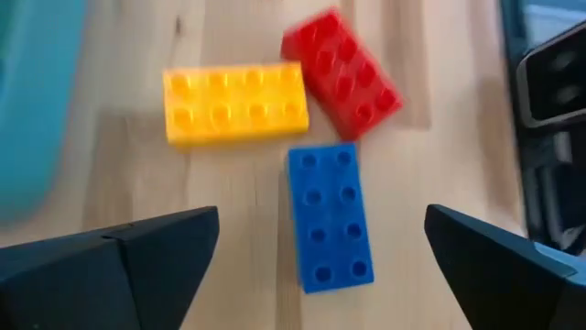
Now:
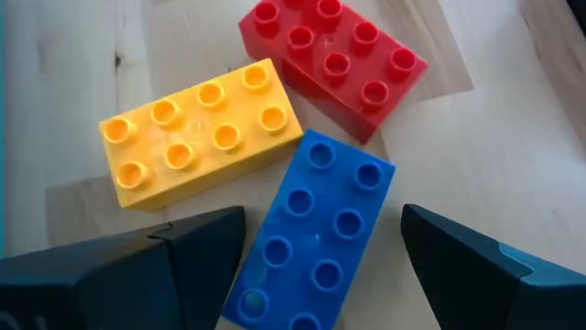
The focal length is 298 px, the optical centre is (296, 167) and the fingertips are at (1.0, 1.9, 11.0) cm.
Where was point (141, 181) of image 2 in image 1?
[188, 125]
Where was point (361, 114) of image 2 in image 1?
[351, 124]
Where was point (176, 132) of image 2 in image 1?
[222, 97]
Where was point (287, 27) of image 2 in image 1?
[317, 47]
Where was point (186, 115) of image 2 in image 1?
[232, 87]
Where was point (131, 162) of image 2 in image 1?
[184, 108]
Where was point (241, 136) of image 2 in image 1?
[267, 114]
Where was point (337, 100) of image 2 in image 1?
[338, 109]
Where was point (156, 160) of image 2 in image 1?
[202, 113]
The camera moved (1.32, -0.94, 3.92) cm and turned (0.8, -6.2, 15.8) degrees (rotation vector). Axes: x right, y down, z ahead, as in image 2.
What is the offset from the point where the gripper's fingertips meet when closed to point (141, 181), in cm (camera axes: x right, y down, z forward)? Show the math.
In image 1: (188, 125)
Lens distortion: small
Corrected for the turn = (188, 125) rotated by (-0.8, 6.2, -15.8) degrees = (217, 156)
Disparity in x = 217 - 141 = 76 px
Pixels from centre = 217 - 296 = -79 px
Depth = (focal length * move right - pixels from centre * move ahead) / disparity = (298 * 1.32 - (-79) * 3.92) / 76 = (393.36 - (-309.68)) / 76 = 703.04 / 76 = 9.3 cm
Right of the camera = (x - centre x) * depth / focal length = (141 - 296) * 9.3 / 298 = -4.8 cm
Down from the camera = (y - centre y) * depth / focal length = (181 - 167) * 9.3 / 298 = 0.4 cm
Offset = (right, down, depth) - fingertips = (-4.8, 0.4, 9.3) - (1.0, 1.9, 11.0) = (-5.8, -1.5, -1.7) cm
If I closed now, would that point be between the fingertips? no
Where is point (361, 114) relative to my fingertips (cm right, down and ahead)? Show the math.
In image 1: (351, 124)
Lens distortion: small
Corrected for the turn = (351, 124) rotated by (-0.8, 6.2, -15.8) degrees = (371, 109)
Disparity in x = 371 - 361 = 10 px
Pixels from centre = 371 - 296 = 75 px
Depth = (focal length * move right - pixels from centre * move ahead) / disparity = (298 * 1.32 - 75 * 3.92) / 10 = (393.36 - 294) / 10 = 99.36 / 10 = 9.9 cm
Right of the camera = (x - centre x) * depth / focal length = (361 - 296) * 9.9 / 298 = 2.2 cm
Down from the camera = (y - centre y) * depth / focal length = (114 - 167) * 9.9 / 298 = -1.8 cm
Offset = (right, down, depth) - fingertips = (2.2, -1.8, 9.9) - (1.0, 1.9, 11.0) = (1.2, -3.7, -1.1) cm
If I closed now, would that point be between the fingertips? no
